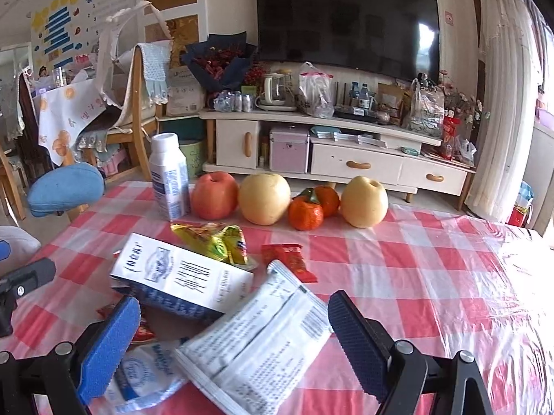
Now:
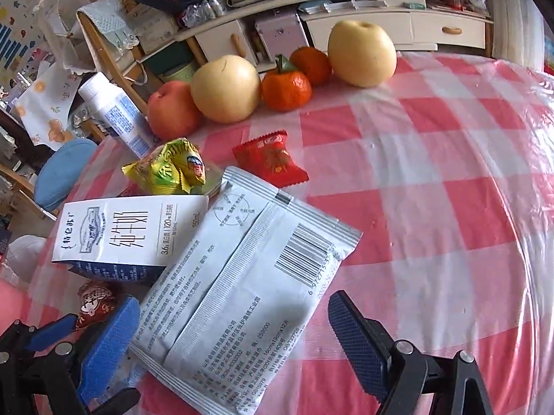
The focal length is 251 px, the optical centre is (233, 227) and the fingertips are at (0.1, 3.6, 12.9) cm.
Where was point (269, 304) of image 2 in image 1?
[294, 346]
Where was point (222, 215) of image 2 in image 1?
[272, 289]
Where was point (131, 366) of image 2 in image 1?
[171, 380]
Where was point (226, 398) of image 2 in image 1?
[257, 406]
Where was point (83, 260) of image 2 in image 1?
[149, 286]
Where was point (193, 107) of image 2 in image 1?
[234, 201]
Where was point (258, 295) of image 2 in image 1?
[289, 340]
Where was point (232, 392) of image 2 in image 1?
[264, 401]
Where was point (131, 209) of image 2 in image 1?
[197, 263]
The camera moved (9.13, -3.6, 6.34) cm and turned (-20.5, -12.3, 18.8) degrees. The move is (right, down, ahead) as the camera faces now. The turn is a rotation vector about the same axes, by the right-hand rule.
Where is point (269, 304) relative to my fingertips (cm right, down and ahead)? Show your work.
Match in image 1: (294, 346)
Lens distortion: too large to triangulate
Depth by eye ~ 12.4 cm
Right of the camera ~ 1.9 cm
Down from the camera ~ 4.0 cm
From the fingertips = (right, down, depth) - fingertips = (1.9, 4.0, 12.4) - (0.1, 3.6, 12.9) = (1.8, 0.4, -0.5) cm
Would closing now pinch that exact spot? yes
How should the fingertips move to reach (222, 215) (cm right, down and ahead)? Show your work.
Match in image 1: (272, 289)
Lens distortion: small
With the camera's turn undone = (272, 289) rotated by (20.5, 12.3, -18.8) degrees = (333, 174)
Shift in x = 333 - 222 = 111 px
Pixels from centre = 333 - 233 = 100 px
Depth = (focal length * move right - pixels from centre * move ahead) / shift = (251 * 9.13 - 100 * 6.34) / 111 = (2291.63 - 634) / 111 = 1657.63 / 111 = 14.9 cm
Right of the camera = (x - centre x) * depth / focal length = (222 - 233) * 14.9 / 251 = -0.7 cm
Down from the camera = (y - centre y) * depth / focal length = (215 - 227) * 14.9 / 251 = -0.7 cm
From the fingertips = (right, down, depth) - fingertips = (-0.7, -0.7, 14.9) - (0.1, 3.6, 12.9) = (-0.8, -4.3, 2.0) cm
Would closing now pinch that exact spot? no
